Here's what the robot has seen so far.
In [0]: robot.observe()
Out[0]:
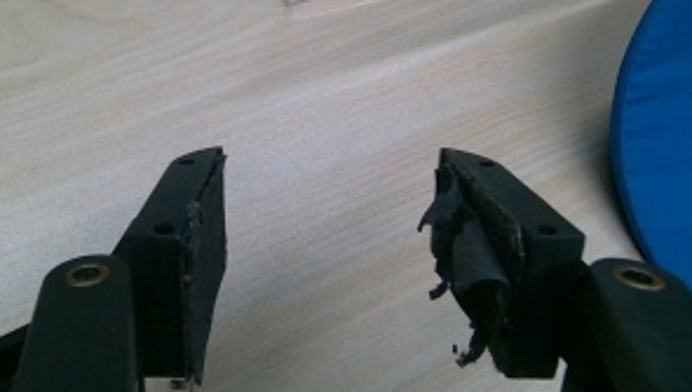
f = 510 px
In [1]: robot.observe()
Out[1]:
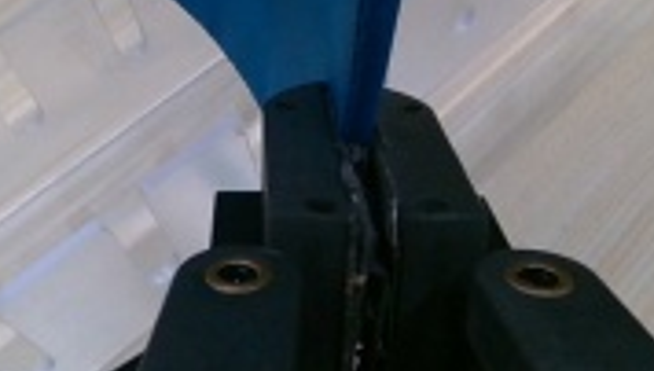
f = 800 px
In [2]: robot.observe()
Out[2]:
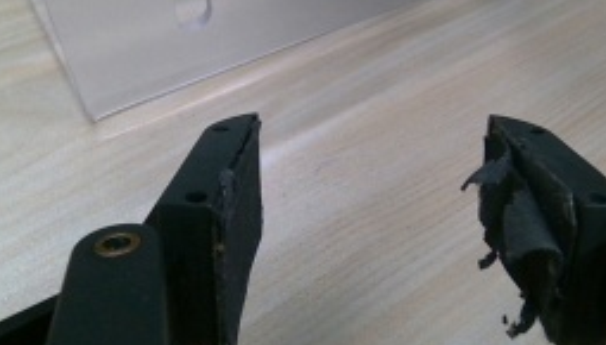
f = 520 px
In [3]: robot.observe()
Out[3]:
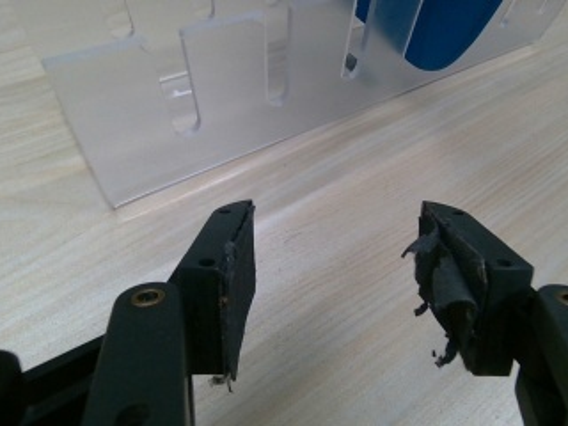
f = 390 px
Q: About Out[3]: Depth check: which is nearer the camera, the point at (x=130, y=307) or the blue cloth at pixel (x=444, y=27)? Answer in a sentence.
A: The point at (x=130, y=307) is closest.
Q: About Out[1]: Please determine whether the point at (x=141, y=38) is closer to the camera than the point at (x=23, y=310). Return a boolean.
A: false
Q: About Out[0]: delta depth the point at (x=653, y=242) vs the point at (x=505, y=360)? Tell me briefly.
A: Something like 8.0cm.
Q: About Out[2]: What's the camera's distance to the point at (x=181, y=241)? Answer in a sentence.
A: It's about 7.5cm away.
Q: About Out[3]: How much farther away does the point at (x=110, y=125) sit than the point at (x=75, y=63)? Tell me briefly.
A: Roughly 2.0cm.
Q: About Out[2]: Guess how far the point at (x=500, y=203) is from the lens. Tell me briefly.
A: Around 9.2cm.
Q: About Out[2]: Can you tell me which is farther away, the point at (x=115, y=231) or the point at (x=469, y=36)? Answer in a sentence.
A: I'd go with the point at (x=469, y=36).
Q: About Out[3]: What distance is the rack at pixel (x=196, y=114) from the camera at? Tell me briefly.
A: About 14.2cm from the camera.
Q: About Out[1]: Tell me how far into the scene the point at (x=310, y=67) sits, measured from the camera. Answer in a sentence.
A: I'd estimate 12.3cm.
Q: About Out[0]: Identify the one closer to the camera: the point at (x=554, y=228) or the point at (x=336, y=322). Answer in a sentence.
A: The closer one is the point at (x=554, y=228).
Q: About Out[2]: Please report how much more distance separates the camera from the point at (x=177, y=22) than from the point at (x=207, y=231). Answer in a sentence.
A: Depth difference is 6.6cm.
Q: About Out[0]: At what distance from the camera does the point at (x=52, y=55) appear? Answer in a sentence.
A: I'd estimate 14.1cm.
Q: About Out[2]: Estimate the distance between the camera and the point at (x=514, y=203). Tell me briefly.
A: Close to 8.7cm.
